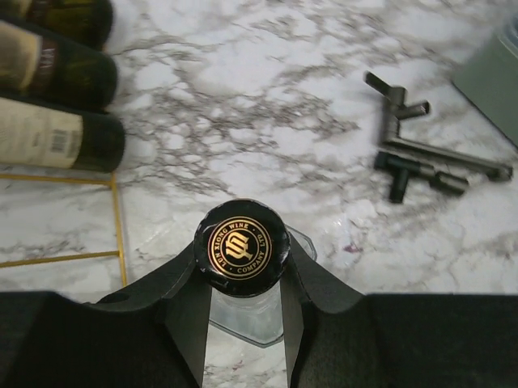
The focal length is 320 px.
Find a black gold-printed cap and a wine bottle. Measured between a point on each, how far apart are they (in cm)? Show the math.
Black gold-printed cap: pixel (241, 238), depth ≈ 10.8 cm
Wine bottle: pixel (44, 65), depth ≈ 31.4 cm
Gap in the image plane ≈ 25.8 cm
Depth gap = 31.4 − 10.8 = 20.6 cm
Total distance = √(gap in the image plane² + depth gap²) = √(25.8² + 20.6²) = 33.0 cm
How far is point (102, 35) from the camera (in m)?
0.399
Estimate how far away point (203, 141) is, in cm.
42.2
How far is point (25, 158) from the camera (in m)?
0.296
